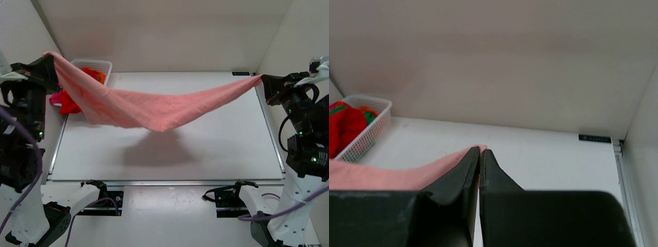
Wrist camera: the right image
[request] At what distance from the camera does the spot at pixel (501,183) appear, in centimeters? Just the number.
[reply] 8.6
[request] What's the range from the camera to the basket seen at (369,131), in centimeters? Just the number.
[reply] 84.1
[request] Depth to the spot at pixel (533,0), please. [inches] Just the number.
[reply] 22.7
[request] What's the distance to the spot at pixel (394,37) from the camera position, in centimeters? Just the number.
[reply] 72.1
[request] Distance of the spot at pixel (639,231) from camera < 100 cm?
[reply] Yes.
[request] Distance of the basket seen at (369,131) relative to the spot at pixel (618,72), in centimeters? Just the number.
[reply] 87.4
